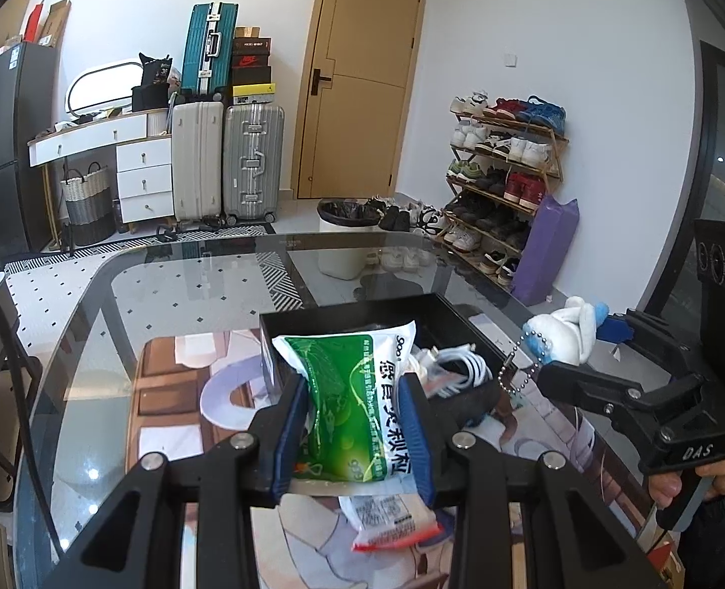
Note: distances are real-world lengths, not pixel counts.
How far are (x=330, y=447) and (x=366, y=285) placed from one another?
0.36 m

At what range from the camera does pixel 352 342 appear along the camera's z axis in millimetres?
133

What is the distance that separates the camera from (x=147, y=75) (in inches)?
41.22

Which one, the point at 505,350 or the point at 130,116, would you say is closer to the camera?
the point at 505,350

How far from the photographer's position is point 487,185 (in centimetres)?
154.2

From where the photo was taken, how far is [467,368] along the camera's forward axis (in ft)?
0.71

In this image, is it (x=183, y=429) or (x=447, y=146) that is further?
(x=447, y=146)

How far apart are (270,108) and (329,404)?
181.1cm

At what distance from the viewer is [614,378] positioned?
9.9 cm

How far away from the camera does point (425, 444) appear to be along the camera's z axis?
0.08 metres

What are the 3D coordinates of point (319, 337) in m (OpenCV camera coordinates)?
(-0.018, 0.019, 0.131)

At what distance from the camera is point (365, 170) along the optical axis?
2477 mm

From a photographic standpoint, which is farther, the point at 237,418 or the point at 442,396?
the point at 237,418

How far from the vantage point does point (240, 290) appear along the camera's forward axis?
1.277 ft

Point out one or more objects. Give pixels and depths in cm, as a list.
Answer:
- black box (456, 320): 27.8 cm

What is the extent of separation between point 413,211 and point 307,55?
142.7cm

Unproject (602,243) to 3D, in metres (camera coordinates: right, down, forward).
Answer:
(1.193, -0.259, 1.174)

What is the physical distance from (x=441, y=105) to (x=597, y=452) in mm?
2420
